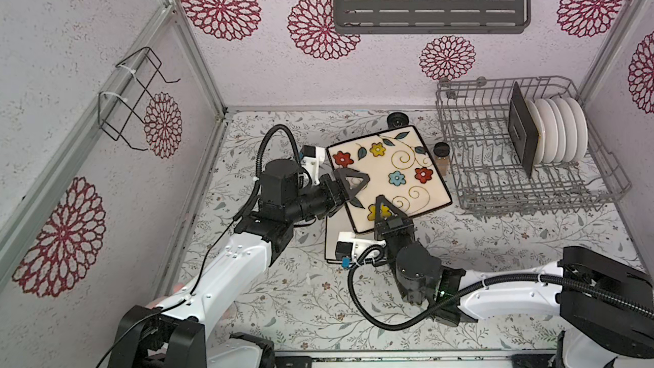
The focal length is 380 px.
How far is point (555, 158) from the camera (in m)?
1.010
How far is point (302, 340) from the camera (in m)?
0.798
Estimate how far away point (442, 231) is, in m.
0.961
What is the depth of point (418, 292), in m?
0.615
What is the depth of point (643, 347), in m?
0.439
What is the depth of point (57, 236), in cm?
65.3
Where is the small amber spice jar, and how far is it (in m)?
(441, 149), 1.001 m
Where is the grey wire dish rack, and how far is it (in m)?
(488, 176), 1.062 m
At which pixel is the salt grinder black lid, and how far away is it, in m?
(395, 118), 1.045 m
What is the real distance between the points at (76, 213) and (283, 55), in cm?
63.8
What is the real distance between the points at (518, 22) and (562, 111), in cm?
26.2
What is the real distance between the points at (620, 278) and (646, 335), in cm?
6.5
